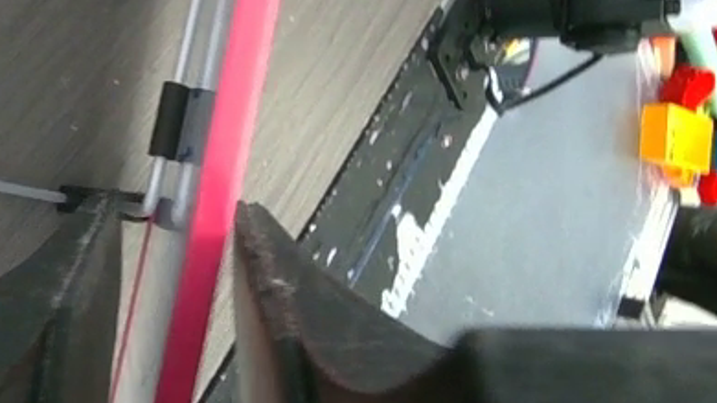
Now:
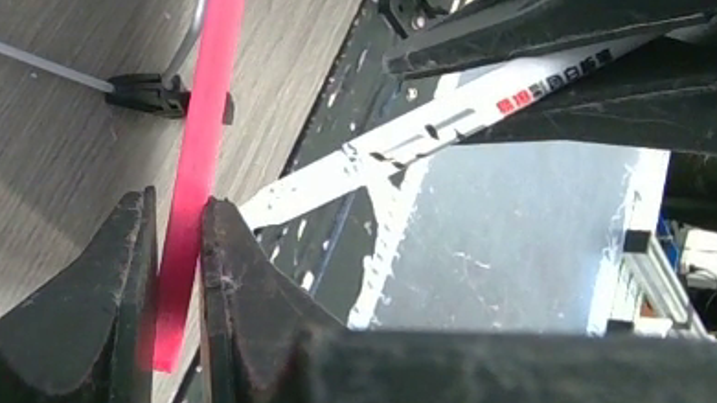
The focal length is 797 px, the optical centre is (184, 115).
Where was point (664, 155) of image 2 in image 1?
[667, 225]
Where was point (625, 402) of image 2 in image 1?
on the gripper
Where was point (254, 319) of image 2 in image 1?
on the gripper
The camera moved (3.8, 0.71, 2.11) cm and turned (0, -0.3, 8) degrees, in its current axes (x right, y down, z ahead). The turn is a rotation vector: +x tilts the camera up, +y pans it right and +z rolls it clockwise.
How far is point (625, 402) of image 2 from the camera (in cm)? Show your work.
In image 1: it moves with the camera, so can't triangulate
Depth by eye ~ 3.2 cm
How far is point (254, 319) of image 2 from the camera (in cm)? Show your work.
In image 1: it moves with the camera, so can't triangulate
Depth by eye ~ 8.6 cm
